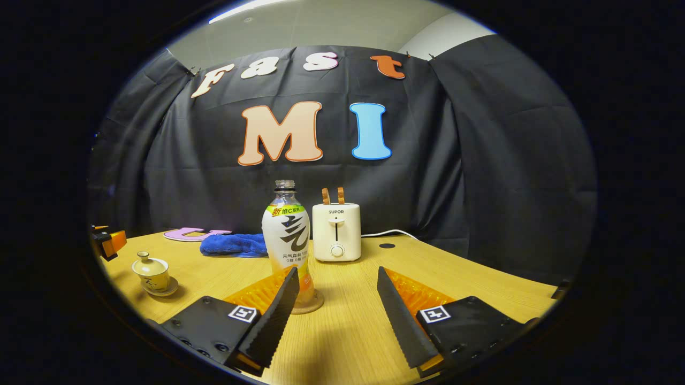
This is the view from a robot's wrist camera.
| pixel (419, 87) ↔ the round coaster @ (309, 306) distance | 114.1 cm |
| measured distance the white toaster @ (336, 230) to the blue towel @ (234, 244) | 32.0 cm |
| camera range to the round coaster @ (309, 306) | 21.4 cm |
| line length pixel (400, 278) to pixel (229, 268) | 42.1 cm |
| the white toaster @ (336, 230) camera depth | 42.8 cm |
